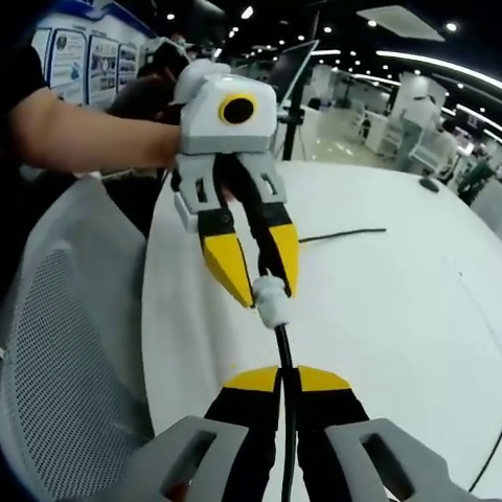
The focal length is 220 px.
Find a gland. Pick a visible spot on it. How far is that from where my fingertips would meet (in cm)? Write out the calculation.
Where the fingertips would meet: at (284, 360), depth ≈ 12.5 cm
Gland: at (273, 297), depth ≈ 12.9 cm
Forward = object depth − fingertip depth = 12.9 − 12.5 = 0.4 cm
Right of the fingertips ≈ -0.7 cm
Down from the fingertips ≈ -3.9 cm
Straight-line distance = √(forward² + right² + down²) = √(0.4² + (-0.7)² + (-3.9)²) = 4.0 cm
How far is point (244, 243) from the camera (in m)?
0.353
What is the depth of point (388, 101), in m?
3.514
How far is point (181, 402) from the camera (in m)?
0.178
